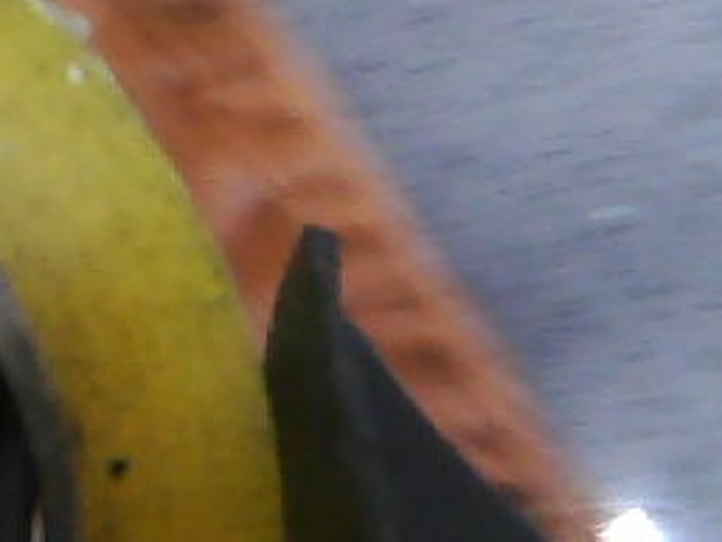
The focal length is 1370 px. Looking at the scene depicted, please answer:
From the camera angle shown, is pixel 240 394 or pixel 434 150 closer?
pixel 240 394

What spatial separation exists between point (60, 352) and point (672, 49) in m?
0.208

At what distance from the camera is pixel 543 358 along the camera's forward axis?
0.910 feet

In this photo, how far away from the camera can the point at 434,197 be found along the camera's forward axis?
0.279m

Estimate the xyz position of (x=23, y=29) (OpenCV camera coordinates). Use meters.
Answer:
(-0.024, -0.017, 0.097)

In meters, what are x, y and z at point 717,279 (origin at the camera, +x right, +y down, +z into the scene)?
(0.068, 0.001, 0.280)

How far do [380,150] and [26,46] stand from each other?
0.184 m

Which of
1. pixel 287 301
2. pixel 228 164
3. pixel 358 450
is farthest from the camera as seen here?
pixel 228 164

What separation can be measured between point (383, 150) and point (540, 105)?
0.033 metres

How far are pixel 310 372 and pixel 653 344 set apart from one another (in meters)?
0.181

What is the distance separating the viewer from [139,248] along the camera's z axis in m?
0.101

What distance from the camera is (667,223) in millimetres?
281

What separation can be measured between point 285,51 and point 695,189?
0.346 ft

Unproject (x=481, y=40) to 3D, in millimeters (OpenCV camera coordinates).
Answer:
(25, -47, 282)

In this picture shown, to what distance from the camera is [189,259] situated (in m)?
0.103

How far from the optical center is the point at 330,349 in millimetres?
106

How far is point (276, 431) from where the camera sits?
0.369ft

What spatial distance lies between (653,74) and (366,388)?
0.643 feet

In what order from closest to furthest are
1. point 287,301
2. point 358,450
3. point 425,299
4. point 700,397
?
point 358,450 → point 287,301 → point 425,299 → point 700,397

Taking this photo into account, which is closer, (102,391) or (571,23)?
(102,391)

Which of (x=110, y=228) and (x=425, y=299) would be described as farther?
(x=425, y=299)

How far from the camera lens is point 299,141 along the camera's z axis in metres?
0.213

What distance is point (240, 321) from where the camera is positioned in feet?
0.345
